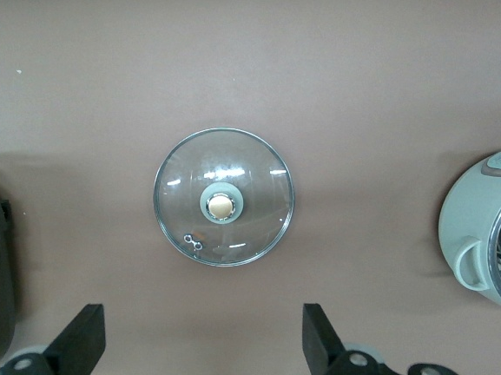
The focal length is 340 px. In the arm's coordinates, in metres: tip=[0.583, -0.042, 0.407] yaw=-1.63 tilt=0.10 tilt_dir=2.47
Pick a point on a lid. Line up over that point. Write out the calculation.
Lid: at (224, 195)
Spot straight below the gripper: (233, 179)
Error right in the picture ~ -0.015 m
Error up in the picture ~ -0.022 m
Picture right, in the arm's axes = (cos(yaw), sin(yaw)) = (cos(-1.63), sin(-1.63)) = (-0.059, -0.998)
Picture up, in the arm's axes = (-sin(yaw), cos(yaw)) = (0.998, -0.059)
Move = error right * picture right + error up * picture up = -0.015 * (-0.059, -0.998) + (-0.022) * (0.998, -0.059) = (-0.021, 0.016) m
Target = tip + move = (0.583, -0.042) + (-0.021, 0.016) = (0.562, -0.026) m
Distance to move = sqrt((-0.021)**2 + 0.016**2) = 0.026 m
Lined up already (within 0.02 m)? 0.026 >= 0.02, so no
